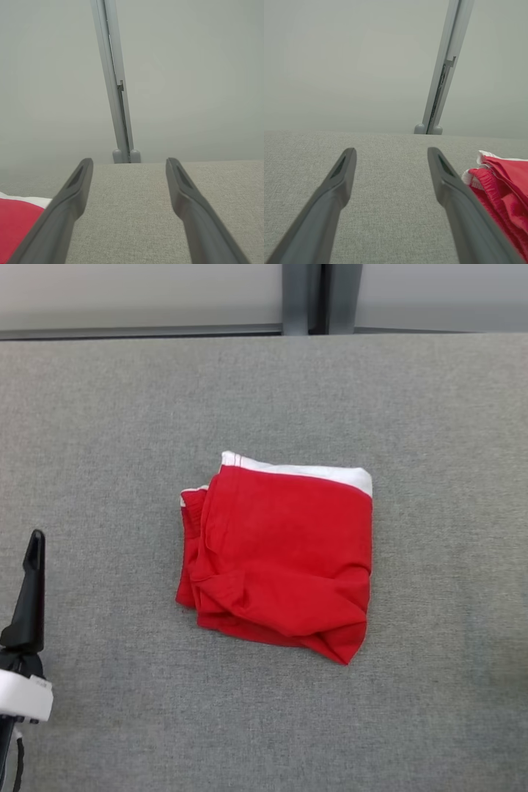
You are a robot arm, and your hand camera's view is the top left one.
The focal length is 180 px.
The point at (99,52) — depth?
Looks like 59.6 centimetres.

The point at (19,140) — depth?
Looks like 77.7 centimetres.

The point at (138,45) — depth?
Looks like 56.7 centimetres.

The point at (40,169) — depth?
Looks like 42.4 centimetres.

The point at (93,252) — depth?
Looks like 20.0 centimetres.

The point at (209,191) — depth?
Looks like 28.2 centimetres.

